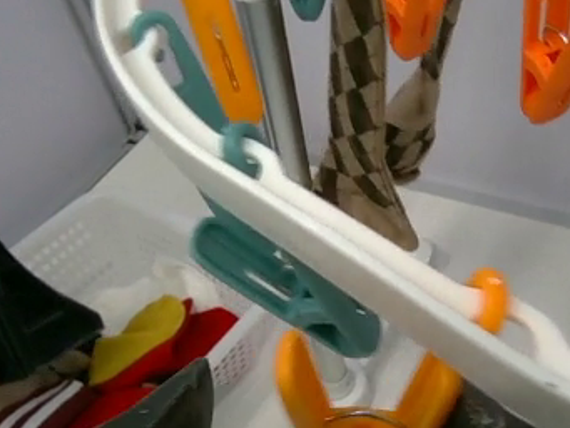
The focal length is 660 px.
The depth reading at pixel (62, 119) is 89.9 centimeters.
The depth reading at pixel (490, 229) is 68.4 centimeters.
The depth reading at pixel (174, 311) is 59.9 centimeters.
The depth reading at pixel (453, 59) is 64.1 centimeters.
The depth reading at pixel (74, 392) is 55.6 centimeters.
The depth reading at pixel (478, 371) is 10.2 centimeters.
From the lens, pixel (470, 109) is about 66.9 centimeters away.
